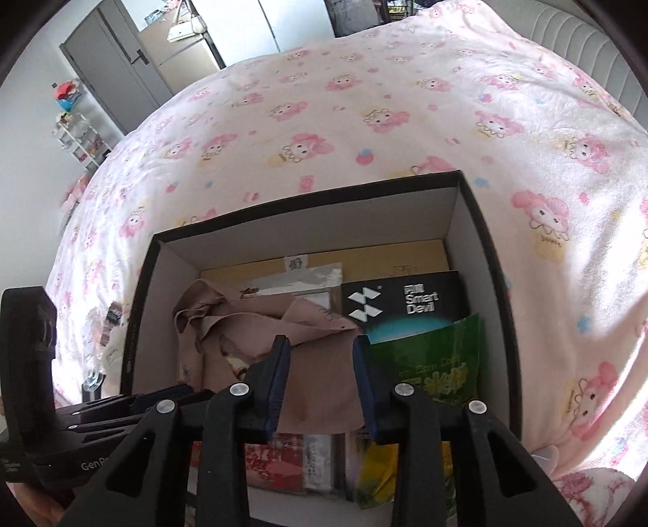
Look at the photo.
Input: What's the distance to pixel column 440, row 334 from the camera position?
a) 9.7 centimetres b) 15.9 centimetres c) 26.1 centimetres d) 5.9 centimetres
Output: b
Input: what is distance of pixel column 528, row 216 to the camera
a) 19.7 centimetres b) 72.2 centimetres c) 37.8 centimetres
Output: a
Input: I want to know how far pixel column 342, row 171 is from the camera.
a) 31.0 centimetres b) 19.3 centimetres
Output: a
